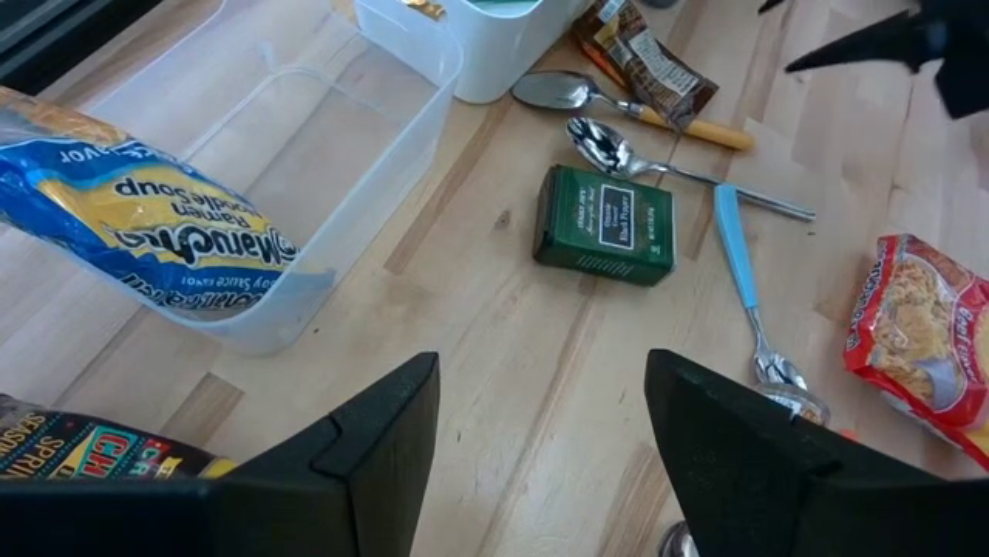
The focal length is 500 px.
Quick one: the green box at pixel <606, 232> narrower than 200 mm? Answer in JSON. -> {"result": true}
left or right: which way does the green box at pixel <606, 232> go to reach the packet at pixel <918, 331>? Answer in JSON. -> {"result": "right"}
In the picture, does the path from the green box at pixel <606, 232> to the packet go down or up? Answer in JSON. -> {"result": "down"}
